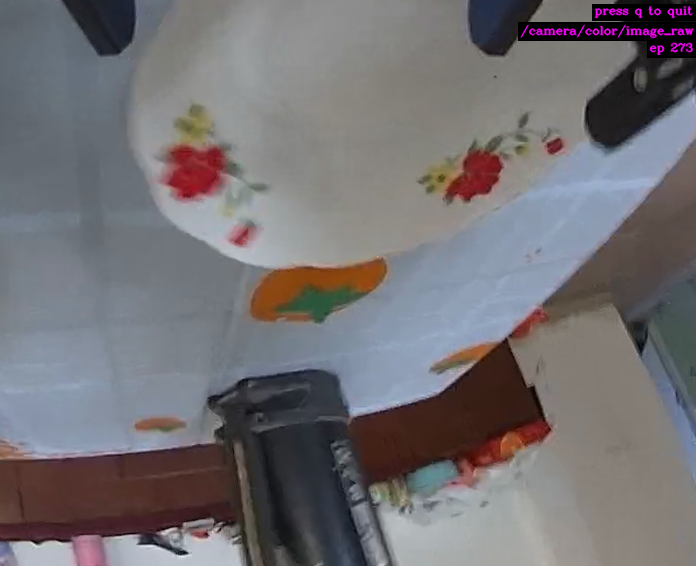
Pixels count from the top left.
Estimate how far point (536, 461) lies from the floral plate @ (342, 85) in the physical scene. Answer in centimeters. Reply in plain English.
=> The direct distance between the floral plate @ (342, 85) and point (536, 461) works out to 314.9 cm.
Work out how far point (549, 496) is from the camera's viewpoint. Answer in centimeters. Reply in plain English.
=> The depth of point (549, 496) is 281.8 cm.
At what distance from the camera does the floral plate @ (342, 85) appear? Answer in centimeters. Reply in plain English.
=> The distance from the camera to the floral plate @ (342, 85) is 18.3 cm.
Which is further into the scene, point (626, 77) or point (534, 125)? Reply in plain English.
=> As for point (626, 77) and point (534, 125), the farther away is point (534, 125).
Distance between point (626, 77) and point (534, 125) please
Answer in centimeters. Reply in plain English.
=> From point (626, 77) to point (534, 125) it is 7.9 cm.
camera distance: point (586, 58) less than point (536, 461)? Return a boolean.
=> true
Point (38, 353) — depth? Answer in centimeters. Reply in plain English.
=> In camera coordinates, point (38, 353) has a depth of 31.2 cm.
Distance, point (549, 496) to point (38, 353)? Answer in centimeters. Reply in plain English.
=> The estimated distance from point (38, 353) to point (549, 496) is 311.1 cm.
